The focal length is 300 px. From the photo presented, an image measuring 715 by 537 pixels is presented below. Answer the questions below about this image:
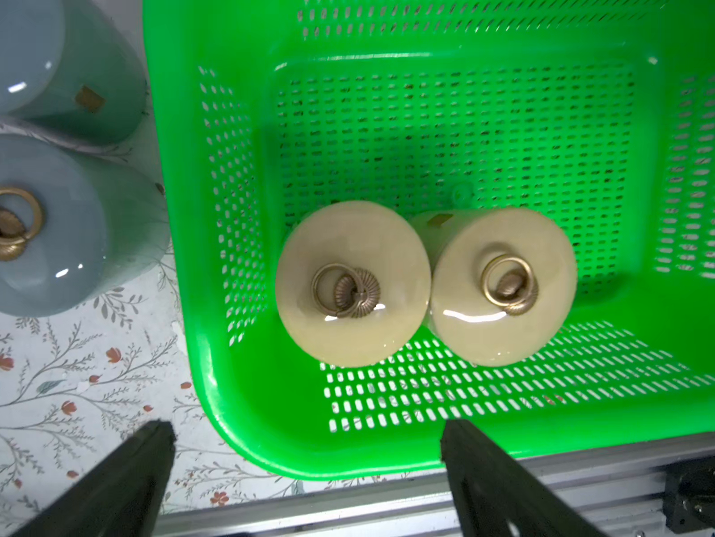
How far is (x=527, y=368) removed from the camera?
0.227 metres

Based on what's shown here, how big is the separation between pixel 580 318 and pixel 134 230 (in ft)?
1.106

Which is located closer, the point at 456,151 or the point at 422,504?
the point at 456,151

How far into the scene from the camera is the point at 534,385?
211mm

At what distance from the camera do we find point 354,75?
21.2 centimetres

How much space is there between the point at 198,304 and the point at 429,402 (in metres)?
0.147

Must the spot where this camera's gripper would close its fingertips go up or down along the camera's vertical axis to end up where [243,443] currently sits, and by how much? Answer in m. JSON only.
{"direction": "down", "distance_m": 0.032}

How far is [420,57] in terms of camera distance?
8.66 inches

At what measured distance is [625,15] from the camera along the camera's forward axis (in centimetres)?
22.5

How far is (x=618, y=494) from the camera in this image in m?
0.341

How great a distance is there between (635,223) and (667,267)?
0.038 meters

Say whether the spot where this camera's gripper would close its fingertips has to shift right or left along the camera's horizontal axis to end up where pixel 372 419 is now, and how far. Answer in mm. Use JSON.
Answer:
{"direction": "right", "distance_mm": 21}

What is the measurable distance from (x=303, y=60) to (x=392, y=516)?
36.7cm

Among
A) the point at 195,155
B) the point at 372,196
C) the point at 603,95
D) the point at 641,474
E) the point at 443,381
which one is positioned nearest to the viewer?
the point at 195,155

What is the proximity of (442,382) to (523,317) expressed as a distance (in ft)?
0.231

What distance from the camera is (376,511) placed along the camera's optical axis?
0.931ft

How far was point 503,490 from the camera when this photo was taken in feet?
0.245

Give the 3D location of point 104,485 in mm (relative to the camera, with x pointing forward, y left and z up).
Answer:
(60, 57, -46)

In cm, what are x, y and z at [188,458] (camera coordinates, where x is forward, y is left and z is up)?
(23.8, 14.3, -15.0)

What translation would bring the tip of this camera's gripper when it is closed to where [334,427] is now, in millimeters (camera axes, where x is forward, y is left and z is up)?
(78, 1, -36)

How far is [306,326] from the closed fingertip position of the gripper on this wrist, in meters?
0.056

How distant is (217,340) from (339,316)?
5.9 cm

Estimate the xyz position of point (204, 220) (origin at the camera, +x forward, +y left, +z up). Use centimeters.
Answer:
(12.6, 6.9, 2.0)

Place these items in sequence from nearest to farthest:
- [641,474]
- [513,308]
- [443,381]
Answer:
[513,308] → [443,381] → [641,474]

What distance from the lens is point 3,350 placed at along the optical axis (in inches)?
7.64

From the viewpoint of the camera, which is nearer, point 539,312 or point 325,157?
point 539,312

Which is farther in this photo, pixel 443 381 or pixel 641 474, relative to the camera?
pixel 641 474
